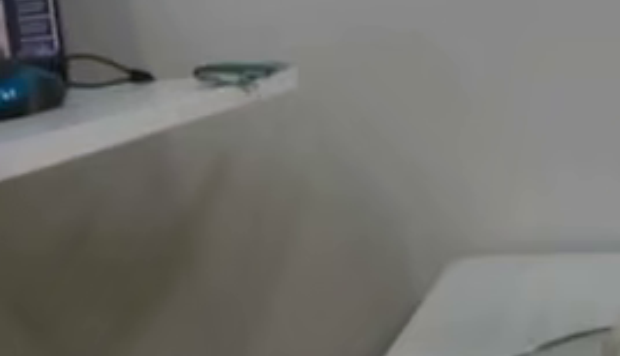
Input: Tell me if the spot at (47,19) is beyond 40 centimeters from the camera.
Output: yes
Input: How far is it from the spot at (47,19) over to the spot at (593,119), in centimetres? Digits only.
Output: 51.2
Input: Looking at this photo, what's the depth of the spot at (183,24), in centimetres? Digits only.
Output: 83.7
Input: Of the spot at (387,17) and the spot at (160,70), which one is farther from the camera?
Output: spot at (160,70)
Input: the spot at (593,119) further from lens than the spot at (445,262)
Output: no
Input: What is the depth value of the spot at (540,227), in centimetres? Digits only.
Output: 73.0
